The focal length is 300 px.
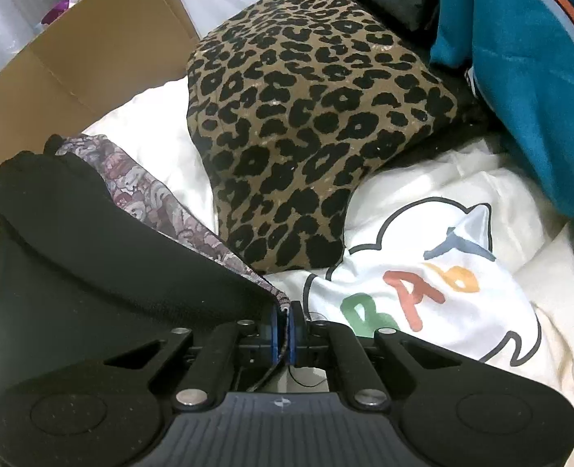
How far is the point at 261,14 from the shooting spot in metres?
0.285

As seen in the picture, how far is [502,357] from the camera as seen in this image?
0.133 m

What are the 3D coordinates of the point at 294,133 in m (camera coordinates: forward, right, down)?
(0.210, 0.005, -0.072)

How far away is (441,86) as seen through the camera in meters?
0.190

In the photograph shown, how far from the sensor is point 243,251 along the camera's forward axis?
211 mm

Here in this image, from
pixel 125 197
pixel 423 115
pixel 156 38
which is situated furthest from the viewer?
pixel 156 38

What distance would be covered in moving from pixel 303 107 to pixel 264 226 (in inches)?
3.55

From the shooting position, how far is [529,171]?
0.189 m

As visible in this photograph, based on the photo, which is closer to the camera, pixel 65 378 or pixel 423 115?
pixel 65 378

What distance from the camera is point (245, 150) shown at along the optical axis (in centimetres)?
22.0

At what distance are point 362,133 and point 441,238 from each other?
9.0 centimetres

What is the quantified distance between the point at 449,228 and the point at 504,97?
4.17 inches

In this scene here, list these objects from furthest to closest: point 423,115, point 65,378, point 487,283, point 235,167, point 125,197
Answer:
point 125,197 → point 235,167 → point 423,115 → point 487,283 → point 65,378

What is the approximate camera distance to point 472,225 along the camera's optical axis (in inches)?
7.05

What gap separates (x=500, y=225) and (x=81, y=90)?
1.989 ft

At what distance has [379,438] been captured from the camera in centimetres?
4.2

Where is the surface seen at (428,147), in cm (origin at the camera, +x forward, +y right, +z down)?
(20.6, 10.7, -6.6)

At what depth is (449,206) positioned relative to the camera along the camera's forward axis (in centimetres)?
19.6

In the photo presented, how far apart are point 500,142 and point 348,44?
0.166 metres

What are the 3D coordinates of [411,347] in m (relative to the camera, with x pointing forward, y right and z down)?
(0.078, 0.036, 0.033)

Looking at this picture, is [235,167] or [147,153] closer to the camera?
[235,167]

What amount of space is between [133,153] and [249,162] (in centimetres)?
20.8

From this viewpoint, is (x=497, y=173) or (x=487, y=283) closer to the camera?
(x=487, y=283)
